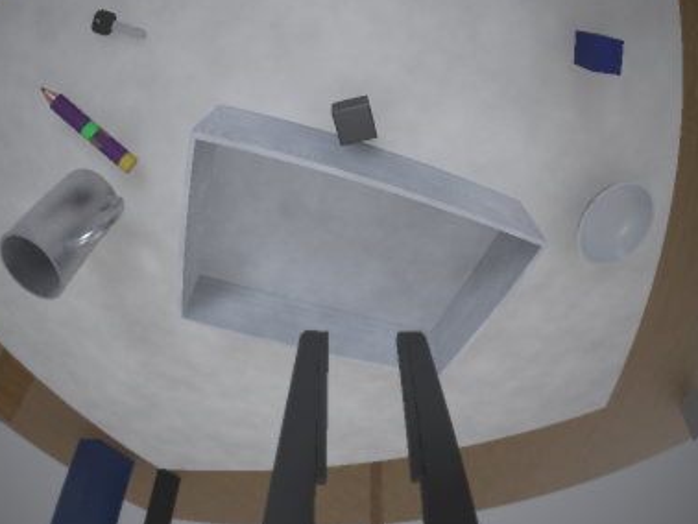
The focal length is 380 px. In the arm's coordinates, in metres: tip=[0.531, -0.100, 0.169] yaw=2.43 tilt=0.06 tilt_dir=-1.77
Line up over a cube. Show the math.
Cube: pixel (353, 120)
Spot straight below the gripper: (354, 133)
Gap right in the image ≈ -0.001 m
Gap up in the image ≈ 0.009 m
Image right, in the arm's axes = (cos(yaw), sin(yaw)) = (cos(2.43), sin(2.43)) = (-0.757, 0.653)
Image up, in the arm's axes = (-sin(yaw), cos(yaw)) = (-0.653, -0.757)
Move = gap right × image right + gap up × image up = -0.001 × (-0.757, 0.653) + 0.009 × (-0.653, -0.757) = (-0.005, -0.007) m
Goal = tip + move = (0.531, -0.100) + (-0.005, -0.007) = (0.526, -0.107) m
Distance to move = √((-0.005)² + (-0.007)²) = 0.009 m
Lined up to begin with (within 0.02 m)? 0.009 < 0.02, so yes
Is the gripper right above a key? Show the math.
Key: pixel (113, 24)
Spot straight below the gripper: (354, 133)
Gap right in the image ≈ -0.171 m
Gap up in the image ≈ 0.086 m
Image right, in the arm's axes = (cos(yaw), sin(yaw)) = (cos(2.43), sin(2.43)) = (-0.757, 0.653)
Image up, in the arm's axes = (-sin(yaw), cos(yaw)) = (-0.653, -0.757)
Move = gap right × image right + gap up × image up = -0.171 × (-0.757, 0.653) + 0.086 × (-0.653, -0.757) = (0.073, -0.177) m
Goal = tip + move = (0.531, -0.100) + (0.073, -0.177) = (0.604, -0.277) m
Distance to move = √(0.073² + (-0.177)²) = 0.191 m
Lined up (within 0.02 m)? 0.191 ≥ 0.02, so no
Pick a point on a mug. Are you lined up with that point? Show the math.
Mug: pixel (56, 231)
Spot straight below the gripper: (354, 133)
Gap right in the image ≈ -0.211 m
Gap up in the image ≈ -0.043 m
Image right, in the arm's axes = (cos(yaw), sin(yaw)) = (cos(2.43), sin(2.43)) = (-0.757, 0.653)
Image up, in the arm's axes = (-sin(yaw), cos(yaw)) = (-0.653, -0.757)
Move = gap right × image right + gap up × image up = -0.211 × (-0.757, 0.653) + (-0.043) × (-0.653, -0.757) = (0.188, -0.105) m
Goal = tip + move = (0.531, -0.100) + (0.188, -0.105) = (0.719, -0.205) m
Distance to move = √(0.188² + (-0.105)²) = 0.215 m
Lined up (within 0.02 m)? 0.215 ≥ 0.02, so no
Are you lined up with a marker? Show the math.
Marker: pixel (91, 130)
Spot straight below the gripper: (354, 133)
Gap right in the image ≈ -0.202 m
Gap up in the image ≈ 0.009 m
Image right, in the arm's axes = (cos(yaw), sin(yaw)) = (cos(2.43), sin(2.43)) = (-0.757, 0.653)
Image up, in the arm's axes = (-sin(yaw), cos(yaw)) = (-0.653, -0.757)
Move = gap right × image right + gap up × image up = -0.202 × (-0.757, 0.653) + 0.009 × (-0.653, -0.757) = (0.147, -0.139) m
Goal = tip + move = (0.531, -0.100) + (0.147, -0.139) = (0.678, -0.239) m
Distance to move = √(0.147² + (-0.139)²) = 0.202 m
Lined up (within 0.02 m)? 0.202 ≥ 0.02, so no
